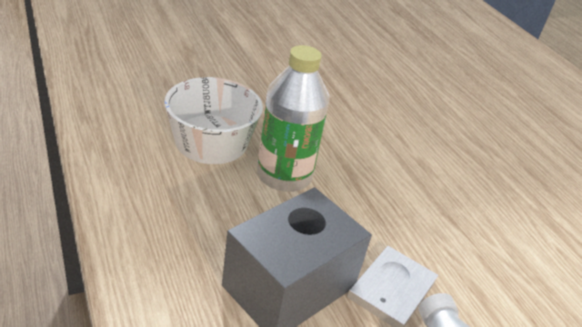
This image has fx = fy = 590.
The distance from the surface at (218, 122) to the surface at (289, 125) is 14.7cm.
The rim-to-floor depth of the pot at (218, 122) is 4.4cm.
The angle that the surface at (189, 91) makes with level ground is 78 deg.
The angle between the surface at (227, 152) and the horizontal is 77 deg.
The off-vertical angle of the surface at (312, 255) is 90 deg.
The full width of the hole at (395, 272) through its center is 2.8cm.
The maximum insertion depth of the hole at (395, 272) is 0.3cm.
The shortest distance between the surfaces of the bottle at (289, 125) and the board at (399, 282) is 11.5cm.
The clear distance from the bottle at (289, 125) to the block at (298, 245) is 7.0cm.
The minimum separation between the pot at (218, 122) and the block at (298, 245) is 12.3cm.
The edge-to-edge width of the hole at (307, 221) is 3.3cm.
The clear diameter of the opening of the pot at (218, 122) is 9.9cm.
